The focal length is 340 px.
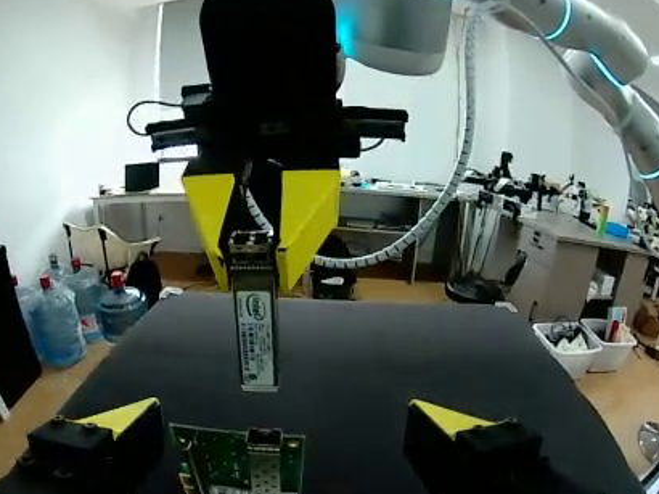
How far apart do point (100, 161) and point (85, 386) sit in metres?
2.686

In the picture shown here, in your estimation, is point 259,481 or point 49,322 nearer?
point 259,481

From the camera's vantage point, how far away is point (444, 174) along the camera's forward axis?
2797mm

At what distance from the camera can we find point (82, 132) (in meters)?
2.006

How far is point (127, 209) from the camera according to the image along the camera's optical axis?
2.769 m

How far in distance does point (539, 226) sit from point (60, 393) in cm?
264.5

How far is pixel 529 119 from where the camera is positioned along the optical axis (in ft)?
8.419

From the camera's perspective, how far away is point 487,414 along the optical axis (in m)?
0.335

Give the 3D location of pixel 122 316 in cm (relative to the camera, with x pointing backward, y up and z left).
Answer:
(-130.1, -30.0, 92.9)

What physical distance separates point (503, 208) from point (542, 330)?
81.1cm

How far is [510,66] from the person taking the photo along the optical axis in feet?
8.090

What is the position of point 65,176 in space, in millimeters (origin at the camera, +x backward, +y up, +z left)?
(-1855, 574, 1866)

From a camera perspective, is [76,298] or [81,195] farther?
[81,195]

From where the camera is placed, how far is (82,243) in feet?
5.463

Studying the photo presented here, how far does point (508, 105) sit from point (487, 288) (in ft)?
6.344

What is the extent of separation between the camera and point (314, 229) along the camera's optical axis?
126 mm

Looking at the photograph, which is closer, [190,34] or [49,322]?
[49,322]
